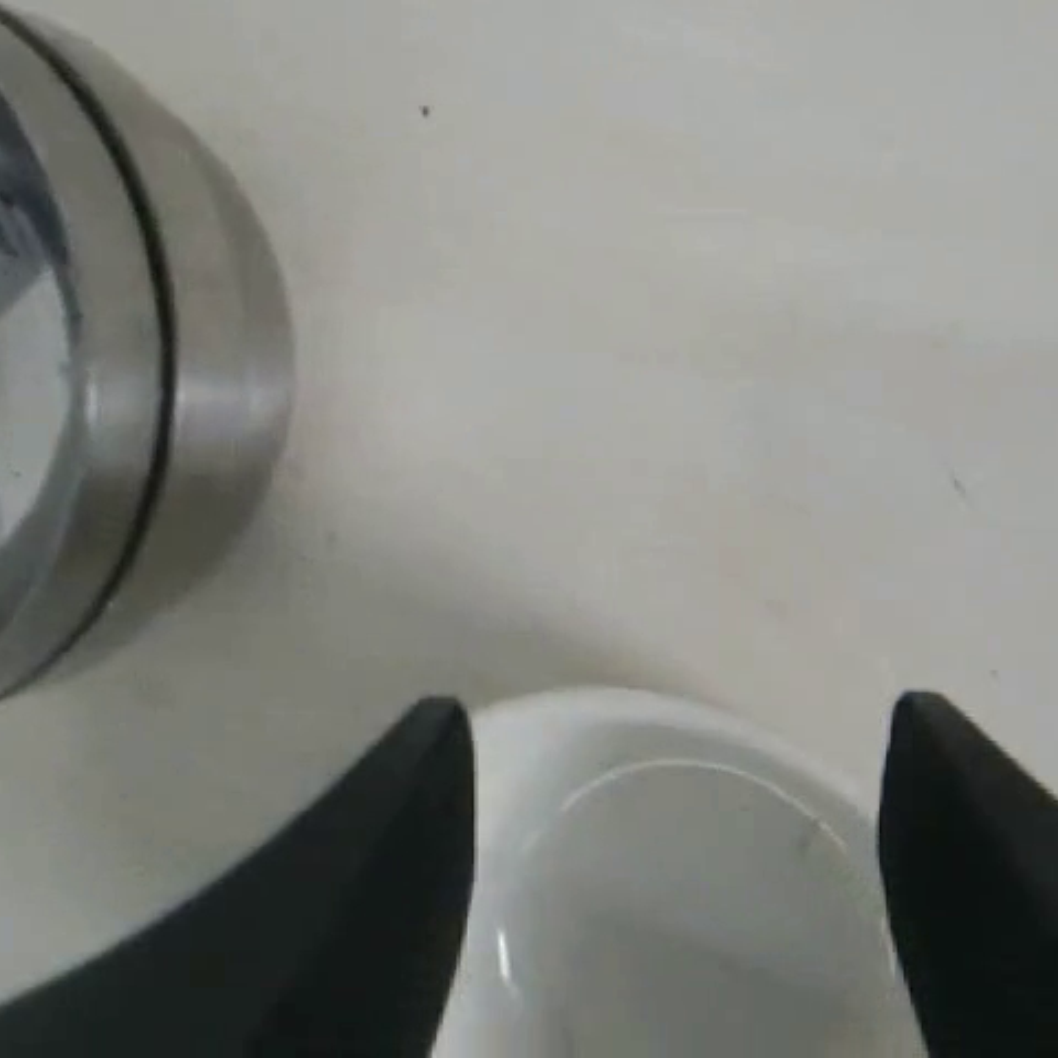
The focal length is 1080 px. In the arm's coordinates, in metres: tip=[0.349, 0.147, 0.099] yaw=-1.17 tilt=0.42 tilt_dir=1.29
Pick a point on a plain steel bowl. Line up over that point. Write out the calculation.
Plain steel bowl: at (133, 303)
Where the gripper would land: (836, 601)
Offset right in the picture ~ -0.106 m
Offset up in the picture ~ 0.054 m
Picture right, in the arm's axes = (cos(yaw), sin(yaw)) = (cos(-1.17), sin(-1.17)) = (0.390, -0.921)
Picture up, in the arm's axes = (-sin(yaw), cos(yaw)) = (0.921, 0.390)
Move = offset right * picture right + offset up * picture up = -0.106 * (0.390, -0.921) + 0.054 * (0.921, 0.390) = (0.008, 0.119) m
Goal = tip + move = (0.349, 0.147) + (0.008, 0.119) = (0.357, 0.266) m
Length of the move = sqrt(0.008**2 + 0.119**2) = 0.119 m
Lined up before moving (within 0.02 m)? 0.119 >= 0.02, so no
